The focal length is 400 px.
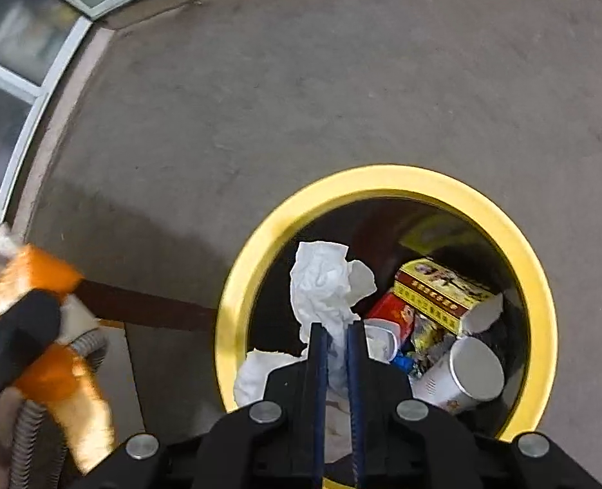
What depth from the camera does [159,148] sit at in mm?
954

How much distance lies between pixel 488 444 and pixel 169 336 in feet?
2.530

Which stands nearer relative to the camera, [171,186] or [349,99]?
[349,99]

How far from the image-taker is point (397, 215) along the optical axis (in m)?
0.336

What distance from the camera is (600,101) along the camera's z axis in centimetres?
44.0

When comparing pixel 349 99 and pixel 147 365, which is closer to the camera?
pixel 349 99

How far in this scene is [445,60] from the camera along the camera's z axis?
0.595m

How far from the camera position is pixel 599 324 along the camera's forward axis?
38.9 centimetres

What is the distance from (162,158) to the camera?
93.3 cm

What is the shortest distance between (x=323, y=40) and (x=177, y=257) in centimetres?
55.0

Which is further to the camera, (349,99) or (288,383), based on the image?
(349,99)

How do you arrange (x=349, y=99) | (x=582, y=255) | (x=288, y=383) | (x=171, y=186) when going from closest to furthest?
(x=288, y=383) < (x=582, y=255) < (x=349, y=99) < (x=171, y=186)

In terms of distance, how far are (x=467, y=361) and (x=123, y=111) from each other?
1203mm

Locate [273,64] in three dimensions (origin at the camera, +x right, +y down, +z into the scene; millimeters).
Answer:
(-65, -396, 810)

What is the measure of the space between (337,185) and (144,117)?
93.2cm

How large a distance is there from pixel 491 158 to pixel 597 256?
210 millimetres

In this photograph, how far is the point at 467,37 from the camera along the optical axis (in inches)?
22.92

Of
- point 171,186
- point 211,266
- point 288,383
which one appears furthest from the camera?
point 171,186

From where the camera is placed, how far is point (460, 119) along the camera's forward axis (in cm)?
55.9

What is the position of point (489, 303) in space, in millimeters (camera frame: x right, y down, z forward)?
(175, 56, 338)

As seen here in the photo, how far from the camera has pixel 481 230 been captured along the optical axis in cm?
24.4

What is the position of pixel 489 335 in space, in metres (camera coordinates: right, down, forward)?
(0.180, 0.090, 0.345)

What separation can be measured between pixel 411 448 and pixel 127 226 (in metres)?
0.997
